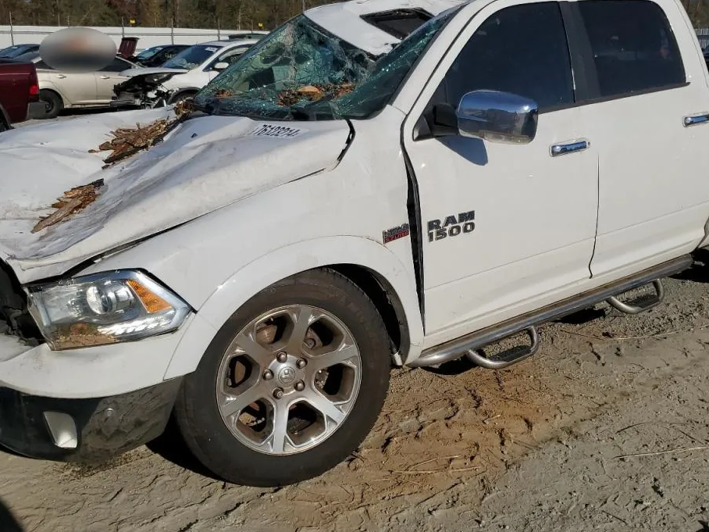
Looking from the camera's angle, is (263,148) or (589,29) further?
(589,29)

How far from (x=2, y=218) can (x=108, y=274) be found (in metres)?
0.86

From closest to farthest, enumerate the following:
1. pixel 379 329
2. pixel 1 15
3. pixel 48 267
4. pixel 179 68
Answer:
pixel 48 267
pixel 379 329
pixel 179 68
pixel 1 15

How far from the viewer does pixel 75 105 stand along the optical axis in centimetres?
1603

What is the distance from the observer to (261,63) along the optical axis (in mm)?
4767

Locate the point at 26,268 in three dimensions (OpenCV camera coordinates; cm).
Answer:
(-113, 1, 269)

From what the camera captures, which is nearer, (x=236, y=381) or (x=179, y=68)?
(x=236, y=381)

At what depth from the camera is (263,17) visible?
4791 cm

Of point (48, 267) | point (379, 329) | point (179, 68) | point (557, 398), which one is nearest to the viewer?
point (48, 267)

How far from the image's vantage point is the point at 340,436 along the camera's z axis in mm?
3164

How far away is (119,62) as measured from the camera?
53.0 ft

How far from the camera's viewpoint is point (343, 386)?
316 cm

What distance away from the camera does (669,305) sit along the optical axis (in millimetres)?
5103

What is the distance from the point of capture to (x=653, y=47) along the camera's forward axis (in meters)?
4.20

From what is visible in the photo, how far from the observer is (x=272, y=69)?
4.68 meters

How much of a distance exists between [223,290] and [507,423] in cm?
164

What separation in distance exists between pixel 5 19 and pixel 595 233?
42.8m

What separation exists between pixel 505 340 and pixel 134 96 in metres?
10.5

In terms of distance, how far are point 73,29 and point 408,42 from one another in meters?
2.46

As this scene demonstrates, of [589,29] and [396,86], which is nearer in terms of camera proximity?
[396,86]

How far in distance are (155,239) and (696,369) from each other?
9.83 feet

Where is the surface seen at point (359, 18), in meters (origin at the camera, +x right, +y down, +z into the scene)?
(0.04, -1.84, 5.72)

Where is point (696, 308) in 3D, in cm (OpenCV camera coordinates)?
(225, 28, 501)
